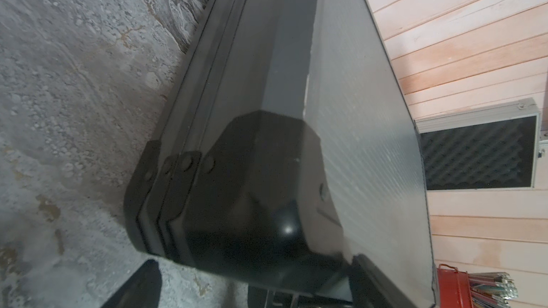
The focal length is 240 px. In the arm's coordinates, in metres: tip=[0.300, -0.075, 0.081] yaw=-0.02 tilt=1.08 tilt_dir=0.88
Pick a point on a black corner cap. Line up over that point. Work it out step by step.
Black corner cap: at (253, 189)
Spot straight below the gripper: (255, 267)
Error right in the picture: about -0.025 m
Error up in the picture: about 0.026 m
Picture right, in the arm's axes = (cos(yaw), sin(yaw)) = (cos(-0.02), sin(-0.02)) = (1.000, -0.020)
Picture up, in the arm's axes = (-sin(yaw), cos(yaw)) = (0.020, 1.000)
Move = error right * picture right + error up * picture up = -0.025 * (1.000, -0.020) + 0.026 * (0.020, 1.000) = (-0.024, 0.026) m
New position = tip + move = (0.300, -0.075) + (-0.024, 0.026) = (0.276, -0.049) m
Distance to move = sqrt((-0.024)^2 + 0.026^2) = 0.035 m
Lined up to begin with (within 0.02 m)? 0.035 >= 0.02, so no
